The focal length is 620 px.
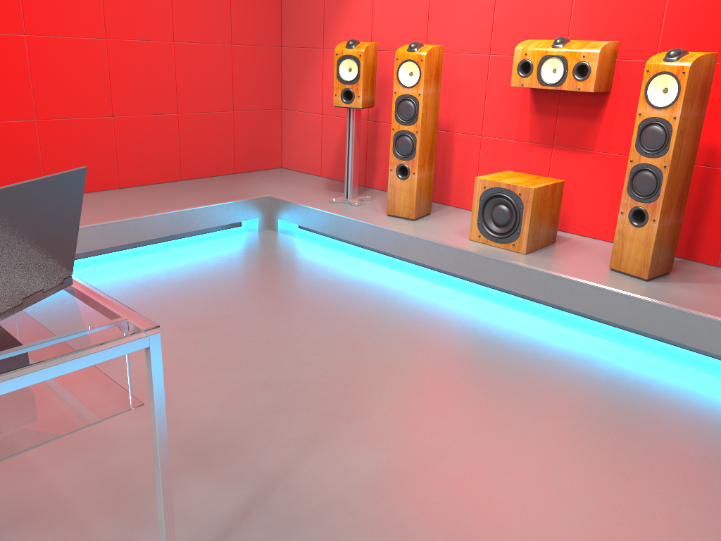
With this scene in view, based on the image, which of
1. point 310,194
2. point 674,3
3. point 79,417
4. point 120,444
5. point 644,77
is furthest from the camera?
point 310,194

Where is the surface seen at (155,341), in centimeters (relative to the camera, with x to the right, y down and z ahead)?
(-42, 14, 127)

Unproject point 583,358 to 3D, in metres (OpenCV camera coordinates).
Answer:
(0.98, 0.39, 2.75)

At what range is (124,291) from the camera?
3267 mm

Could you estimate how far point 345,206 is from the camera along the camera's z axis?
4.20 metres

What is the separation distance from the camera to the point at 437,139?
4289 millimetres

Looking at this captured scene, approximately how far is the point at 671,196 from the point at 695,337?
0.67 meters

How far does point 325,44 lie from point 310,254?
1.84m

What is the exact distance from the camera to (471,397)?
2.39m

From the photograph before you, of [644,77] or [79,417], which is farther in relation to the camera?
[644,77]

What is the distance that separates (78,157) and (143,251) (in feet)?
2.84

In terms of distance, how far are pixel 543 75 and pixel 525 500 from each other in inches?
95.6

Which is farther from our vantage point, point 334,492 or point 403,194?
point 403,194

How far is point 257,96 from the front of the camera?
5.10 m

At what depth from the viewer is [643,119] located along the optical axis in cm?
286

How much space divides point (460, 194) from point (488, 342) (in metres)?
1.64

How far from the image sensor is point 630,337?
2.97 m

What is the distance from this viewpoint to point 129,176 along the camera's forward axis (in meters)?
4.47

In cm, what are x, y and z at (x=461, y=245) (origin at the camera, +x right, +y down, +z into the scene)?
(56, -14, 344)

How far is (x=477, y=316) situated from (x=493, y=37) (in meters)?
1.82

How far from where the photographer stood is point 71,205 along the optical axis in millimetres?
1333

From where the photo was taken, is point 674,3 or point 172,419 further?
point 674,3

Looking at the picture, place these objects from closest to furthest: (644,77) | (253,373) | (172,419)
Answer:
(172,419) → (253,373) → (644,77)
